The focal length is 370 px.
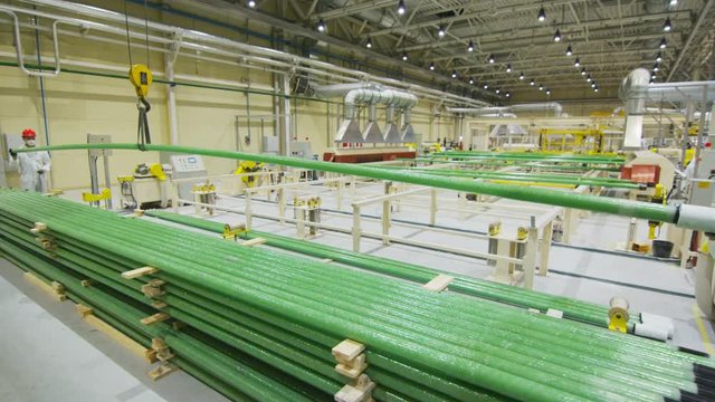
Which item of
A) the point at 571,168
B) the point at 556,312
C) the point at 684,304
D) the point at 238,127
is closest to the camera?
the point at 556,312

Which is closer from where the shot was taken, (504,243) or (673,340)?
(673,340)

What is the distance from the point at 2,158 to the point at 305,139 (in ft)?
23.8

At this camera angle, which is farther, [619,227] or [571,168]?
[571,168]

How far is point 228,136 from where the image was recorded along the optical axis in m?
9.39

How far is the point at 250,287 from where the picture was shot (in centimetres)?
163

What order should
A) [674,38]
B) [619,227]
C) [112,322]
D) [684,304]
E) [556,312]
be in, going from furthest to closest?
[674,38], [619,227], [684,304], [112,322], [556,312]

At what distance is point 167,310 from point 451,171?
156 inches

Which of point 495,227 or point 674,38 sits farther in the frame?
point 674,38

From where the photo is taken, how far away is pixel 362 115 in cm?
1468

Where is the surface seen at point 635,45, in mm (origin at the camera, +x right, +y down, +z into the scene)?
(9834, -5520, 12969)

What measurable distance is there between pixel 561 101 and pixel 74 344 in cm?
2572

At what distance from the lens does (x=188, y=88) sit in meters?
8.35

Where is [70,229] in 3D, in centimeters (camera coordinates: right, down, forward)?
(-206, 20, 263)

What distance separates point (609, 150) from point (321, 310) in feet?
53.7

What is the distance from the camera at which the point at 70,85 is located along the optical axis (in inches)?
259

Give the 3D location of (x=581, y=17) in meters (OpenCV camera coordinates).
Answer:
(6.45, -5.29, 10.54)

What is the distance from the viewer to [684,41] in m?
11.0

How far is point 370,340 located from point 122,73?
8018 mm

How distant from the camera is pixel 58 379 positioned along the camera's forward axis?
6.75ft

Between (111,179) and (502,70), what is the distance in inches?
642

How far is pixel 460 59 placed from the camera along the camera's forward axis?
1641 cm

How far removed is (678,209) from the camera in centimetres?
115
